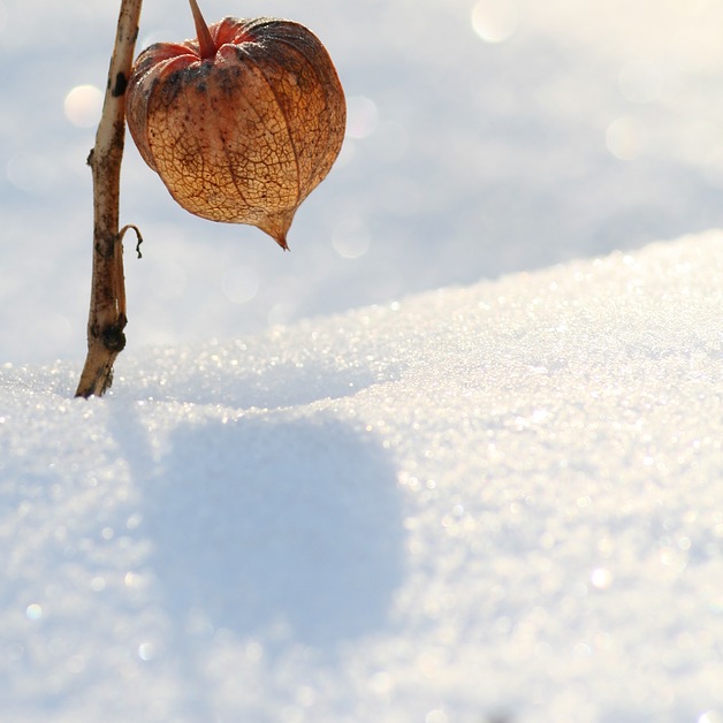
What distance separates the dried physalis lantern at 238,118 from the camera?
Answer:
40.9 cm
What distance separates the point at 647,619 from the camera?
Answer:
32.5 cm
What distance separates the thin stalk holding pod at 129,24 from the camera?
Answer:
42.0 cm
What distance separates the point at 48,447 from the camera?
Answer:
37.5 cm
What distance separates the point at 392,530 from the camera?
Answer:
34.7 cm
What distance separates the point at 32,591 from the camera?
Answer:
33.5 cm
